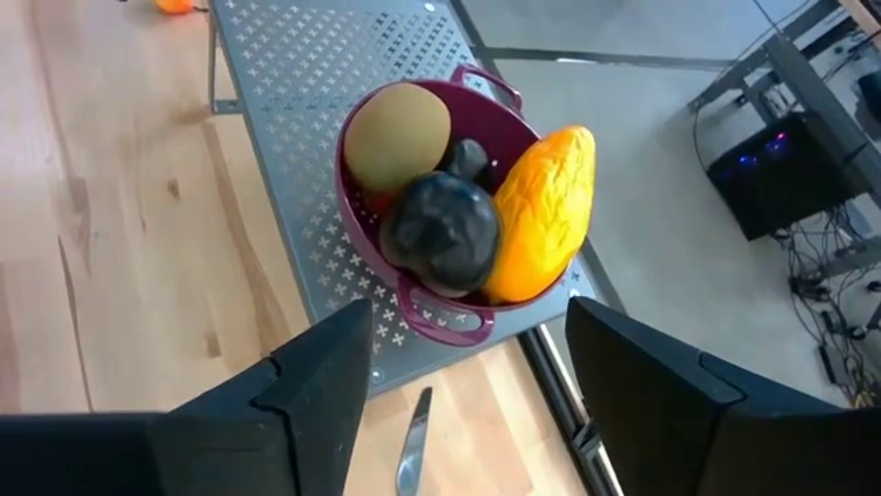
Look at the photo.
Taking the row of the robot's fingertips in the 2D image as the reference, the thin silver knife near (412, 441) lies below it.
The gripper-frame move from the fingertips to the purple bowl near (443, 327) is 8 mm to the left, 55 mm down and 89 mm forward.
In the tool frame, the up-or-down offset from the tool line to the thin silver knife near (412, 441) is 237 mm down.
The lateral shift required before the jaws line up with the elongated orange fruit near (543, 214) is 42 mm to the right.
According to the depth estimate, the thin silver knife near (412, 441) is 384 mm from the camera.
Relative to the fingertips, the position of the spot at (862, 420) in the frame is lower.
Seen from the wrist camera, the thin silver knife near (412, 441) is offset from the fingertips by 33 mm to the left.
